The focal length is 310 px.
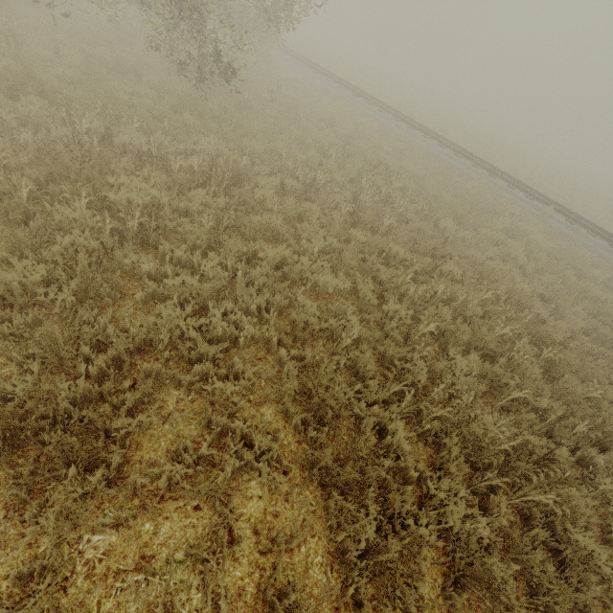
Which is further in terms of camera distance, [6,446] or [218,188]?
[218,188]

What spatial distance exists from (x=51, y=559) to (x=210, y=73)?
10165mm

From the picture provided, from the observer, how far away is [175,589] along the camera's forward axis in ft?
8.61

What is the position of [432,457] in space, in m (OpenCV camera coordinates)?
(1.79, 2.14, 4.35)

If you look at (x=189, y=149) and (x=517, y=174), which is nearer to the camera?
(x=189, y=149)

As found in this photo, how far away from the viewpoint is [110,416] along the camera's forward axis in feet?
11.0

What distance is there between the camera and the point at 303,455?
3.42 m

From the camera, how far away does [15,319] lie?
3547 millimetres

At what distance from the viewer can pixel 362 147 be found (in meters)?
12.1

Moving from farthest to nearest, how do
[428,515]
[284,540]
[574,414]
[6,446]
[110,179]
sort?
1. [574,414]
2. [110,179]
3. [428,515]
4. [284,540]
5. [6,446]

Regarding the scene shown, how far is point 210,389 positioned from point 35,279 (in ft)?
7.90

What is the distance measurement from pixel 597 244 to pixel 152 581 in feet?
64.4

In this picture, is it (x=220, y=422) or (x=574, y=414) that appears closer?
(x=220, y=422)

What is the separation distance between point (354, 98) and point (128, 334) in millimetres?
20593

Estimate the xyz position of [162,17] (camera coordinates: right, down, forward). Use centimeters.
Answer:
(-372, -745, 791)

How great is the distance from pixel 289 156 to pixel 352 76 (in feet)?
87.9

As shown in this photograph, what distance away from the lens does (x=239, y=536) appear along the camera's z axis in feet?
9.59

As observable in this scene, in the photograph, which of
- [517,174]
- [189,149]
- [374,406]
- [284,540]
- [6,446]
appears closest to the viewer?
[6,446]

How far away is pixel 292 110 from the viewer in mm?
12805

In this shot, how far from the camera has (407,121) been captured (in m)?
18.1

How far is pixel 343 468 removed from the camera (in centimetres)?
345
